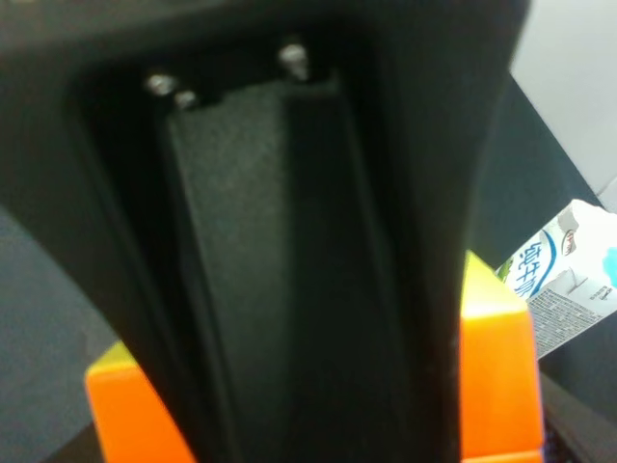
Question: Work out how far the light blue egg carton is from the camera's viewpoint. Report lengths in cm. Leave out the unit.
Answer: Not visible.

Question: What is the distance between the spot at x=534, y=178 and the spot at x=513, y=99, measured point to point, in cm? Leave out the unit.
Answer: 10.1

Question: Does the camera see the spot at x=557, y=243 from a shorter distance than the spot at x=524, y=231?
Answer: Yes.

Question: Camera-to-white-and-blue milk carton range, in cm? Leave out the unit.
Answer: 33.7

